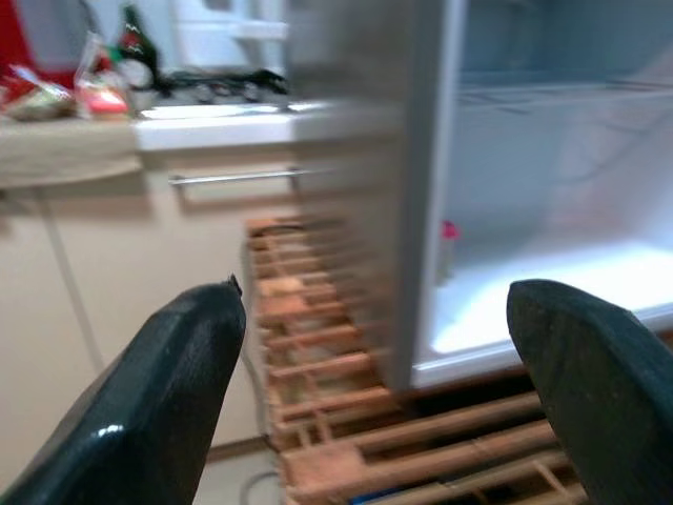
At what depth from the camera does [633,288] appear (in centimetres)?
47.2

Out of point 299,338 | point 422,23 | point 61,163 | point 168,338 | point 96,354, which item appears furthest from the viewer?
point 96,354

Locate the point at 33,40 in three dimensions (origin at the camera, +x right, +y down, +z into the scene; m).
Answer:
(-0.592, -0.420, 0.821)

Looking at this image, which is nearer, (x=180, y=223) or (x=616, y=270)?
(x=616, y=270)

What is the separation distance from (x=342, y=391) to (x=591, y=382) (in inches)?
13.30

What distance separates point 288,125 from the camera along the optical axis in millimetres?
654

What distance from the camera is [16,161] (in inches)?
22.45

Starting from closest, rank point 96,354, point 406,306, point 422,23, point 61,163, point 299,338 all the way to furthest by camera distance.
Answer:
point 422,23 < point 406,306 < point 299,338 < point 61,163 < point 96,354

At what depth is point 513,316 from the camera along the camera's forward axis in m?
0.10

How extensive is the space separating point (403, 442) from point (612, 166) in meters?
0.45

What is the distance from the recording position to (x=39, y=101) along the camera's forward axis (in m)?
0.60

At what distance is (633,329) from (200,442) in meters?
0.07

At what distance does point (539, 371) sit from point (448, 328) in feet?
1.07

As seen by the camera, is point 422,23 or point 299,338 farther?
point 299,338

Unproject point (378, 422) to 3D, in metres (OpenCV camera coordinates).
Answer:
(0.034, 0.145, 0.371)

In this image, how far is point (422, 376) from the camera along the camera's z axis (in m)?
0.36

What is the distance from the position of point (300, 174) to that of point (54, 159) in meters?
0.34

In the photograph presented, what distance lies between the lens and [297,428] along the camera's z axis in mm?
350

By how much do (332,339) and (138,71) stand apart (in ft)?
2.76

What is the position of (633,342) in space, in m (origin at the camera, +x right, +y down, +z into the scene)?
(0.046, 0.013, 0.066)

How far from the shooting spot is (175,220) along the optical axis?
0.69 m

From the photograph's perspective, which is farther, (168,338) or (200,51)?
(200,51)

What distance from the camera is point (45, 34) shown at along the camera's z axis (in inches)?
32.43
